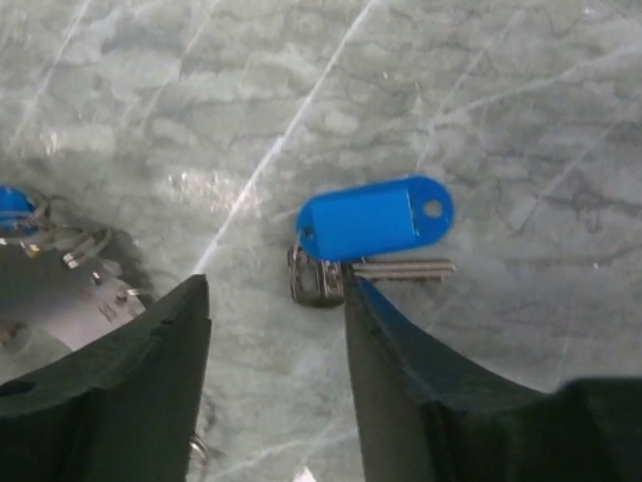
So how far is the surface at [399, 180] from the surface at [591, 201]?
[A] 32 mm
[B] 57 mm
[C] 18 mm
B

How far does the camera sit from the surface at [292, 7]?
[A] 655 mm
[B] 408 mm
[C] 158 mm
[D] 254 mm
C

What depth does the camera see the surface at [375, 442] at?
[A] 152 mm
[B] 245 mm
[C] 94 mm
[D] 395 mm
C

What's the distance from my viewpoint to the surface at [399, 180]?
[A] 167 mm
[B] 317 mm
A

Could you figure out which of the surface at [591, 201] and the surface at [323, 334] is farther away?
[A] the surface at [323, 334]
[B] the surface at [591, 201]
A

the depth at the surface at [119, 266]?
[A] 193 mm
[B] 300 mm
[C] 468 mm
A

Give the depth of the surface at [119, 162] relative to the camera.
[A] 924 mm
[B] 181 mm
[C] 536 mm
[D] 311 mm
B

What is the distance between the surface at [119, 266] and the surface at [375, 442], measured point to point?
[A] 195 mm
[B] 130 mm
B

